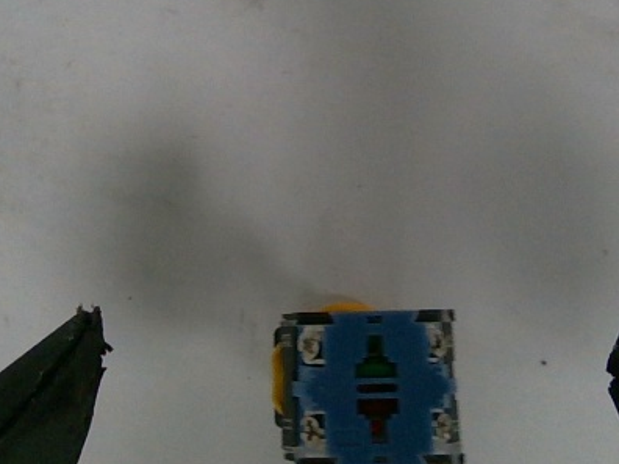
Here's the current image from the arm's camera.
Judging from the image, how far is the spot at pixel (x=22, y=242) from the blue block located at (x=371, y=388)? About 13.4 centimetres.
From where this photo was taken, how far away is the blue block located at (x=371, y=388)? About 12.1 centimetres.
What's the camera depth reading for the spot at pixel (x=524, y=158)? About 21.1 centimetres.
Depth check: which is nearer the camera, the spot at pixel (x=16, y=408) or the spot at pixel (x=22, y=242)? The spot at pixel (x=16, y=408).
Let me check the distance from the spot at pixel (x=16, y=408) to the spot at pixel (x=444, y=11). About 19.5 centimetres.
